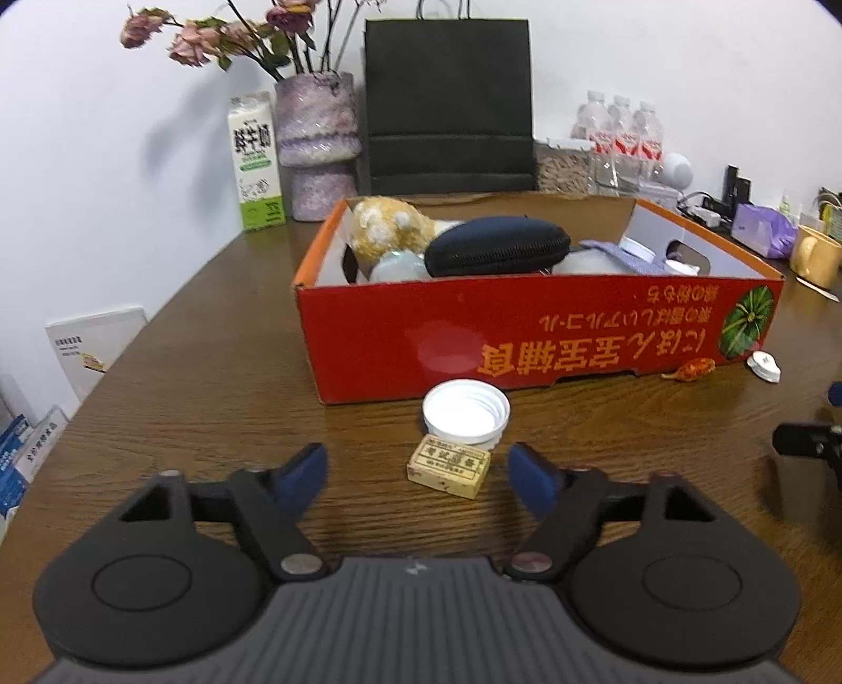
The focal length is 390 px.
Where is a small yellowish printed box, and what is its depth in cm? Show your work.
Position in the image: (450, 469)
Edge pixels: (411, 456), (486, 477)
Apparent size = √((486 - 411)² + (477 - 456)²) = 78 px
Real size ≈ 3.4 cm
Depth = focal length · real size / apparent size = 390 · 3.4 / 78 = 17.0 cm
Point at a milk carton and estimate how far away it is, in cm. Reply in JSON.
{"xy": [256, 163], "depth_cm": 54.5}
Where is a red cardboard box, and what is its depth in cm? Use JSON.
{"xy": [527, 337], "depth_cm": 19.6}
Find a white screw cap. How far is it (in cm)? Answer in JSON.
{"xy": [466, 411], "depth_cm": 18.8}
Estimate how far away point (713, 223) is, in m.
0.587
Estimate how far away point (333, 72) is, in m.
0.467
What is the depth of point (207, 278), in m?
0.418
